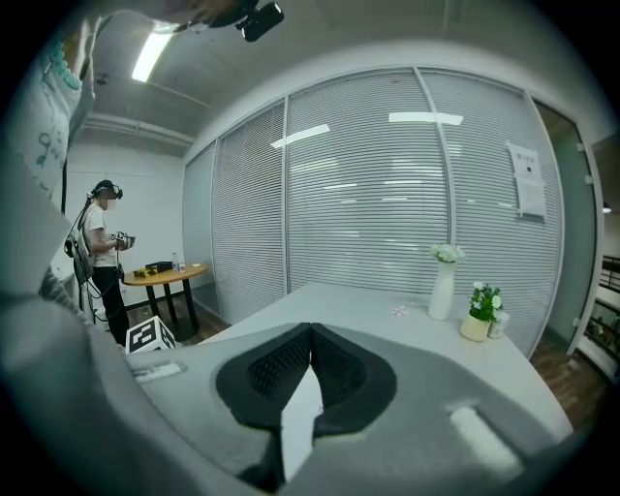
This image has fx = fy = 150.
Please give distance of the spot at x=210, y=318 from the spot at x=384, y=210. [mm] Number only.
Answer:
2401
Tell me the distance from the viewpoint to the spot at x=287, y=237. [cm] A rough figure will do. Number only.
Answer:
112
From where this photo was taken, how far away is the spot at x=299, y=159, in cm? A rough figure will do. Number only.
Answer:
102
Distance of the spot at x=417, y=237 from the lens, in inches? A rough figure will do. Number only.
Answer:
29
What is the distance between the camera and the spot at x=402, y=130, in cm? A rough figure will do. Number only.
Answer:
69
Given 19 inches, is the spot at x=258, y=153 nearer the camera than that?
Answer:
no
